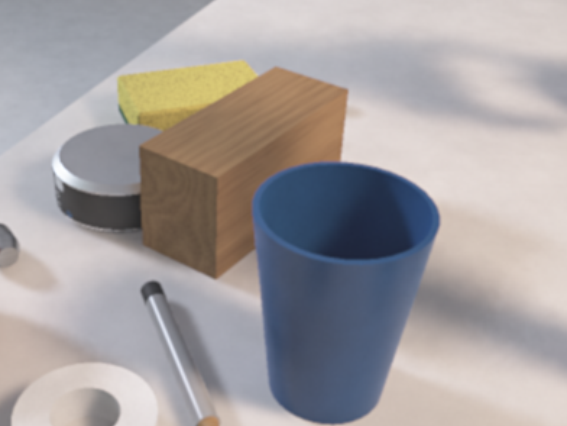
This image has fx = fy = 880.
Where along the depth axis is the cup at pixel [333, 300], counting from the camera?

0.366 metres, roughly.

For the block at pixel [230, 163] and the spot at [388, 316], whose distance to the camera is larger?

That's the block at pixel [230, 163].

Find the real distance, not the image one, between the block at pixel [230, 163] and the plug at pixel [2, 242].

Approximately 0.139 metres.

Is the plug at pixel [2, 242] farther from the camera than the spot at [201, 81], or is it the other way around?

I think the spot at [201, 81].

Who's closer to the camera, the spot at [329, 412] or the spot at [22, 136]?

The spot at [329, 412].

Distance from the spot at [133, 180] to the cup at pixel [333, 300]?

About 0.202 metres, straight-line.

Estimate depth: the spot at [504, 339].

Close to 0.479 metres.

